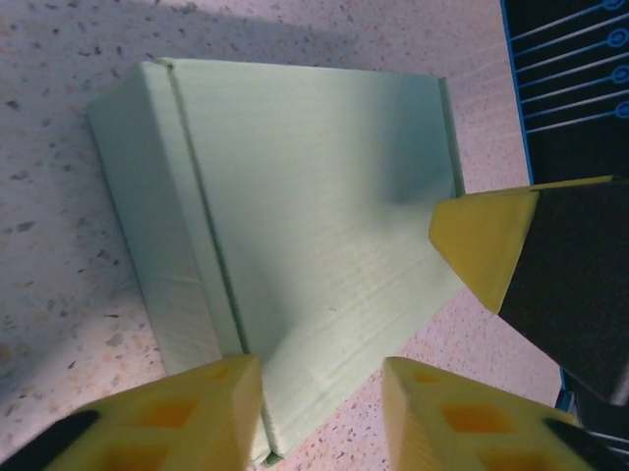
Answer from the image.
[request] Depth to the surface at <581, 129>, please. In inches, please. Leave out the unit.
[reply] 17.1
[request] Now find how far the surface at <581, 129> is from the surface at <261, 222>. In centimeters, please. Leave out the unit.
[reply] 47.8
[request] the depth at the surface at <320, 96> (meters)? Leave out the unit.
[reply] 0.120
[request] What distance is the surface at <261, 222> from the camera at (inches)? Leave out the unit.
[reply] 3.9
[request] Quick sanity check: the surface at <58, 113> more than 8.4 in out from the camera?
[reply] No
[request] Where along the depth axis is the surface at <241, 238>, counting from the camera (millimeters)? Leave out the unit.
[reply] 93
